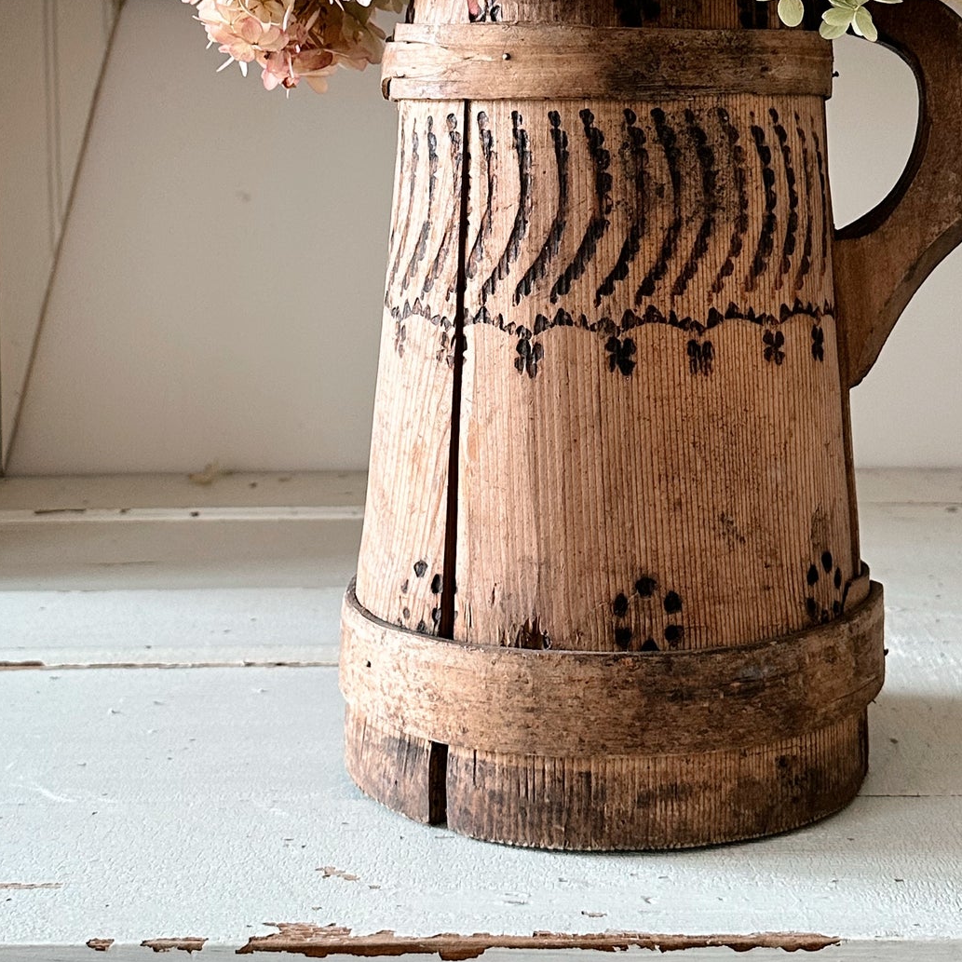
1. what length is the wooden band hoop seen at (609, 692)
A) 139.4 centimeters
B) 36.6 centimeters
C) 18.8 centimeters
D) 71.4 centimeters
C)
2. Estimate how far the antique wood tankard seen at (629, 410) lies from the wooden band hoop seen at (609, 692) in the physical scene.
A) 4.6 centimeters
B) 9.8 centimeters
B)
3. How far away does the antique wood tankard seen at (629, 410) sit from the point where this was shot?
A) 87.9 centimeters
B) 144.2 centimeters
A)
